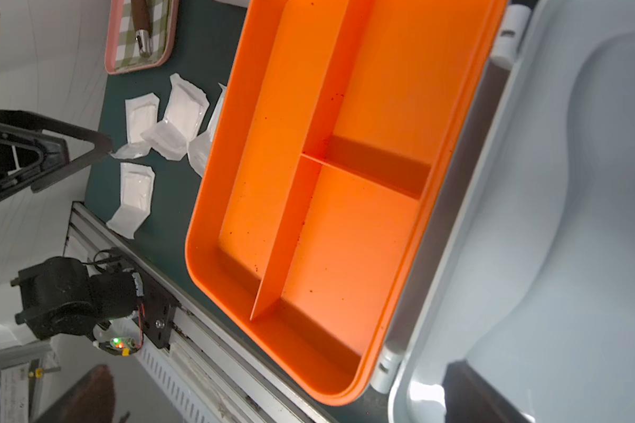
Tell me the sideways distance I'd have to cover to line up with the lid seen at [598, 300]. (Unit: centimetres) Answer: Approximately 13.5 centimeters right.
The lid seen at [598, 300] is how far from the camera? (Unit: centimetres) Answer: 14.7 centimeters from the camera.
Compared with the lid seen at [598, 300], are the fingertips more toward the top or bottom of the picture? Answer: The fingertips are closer to the bottom edge than the lid seen at [598, 300].
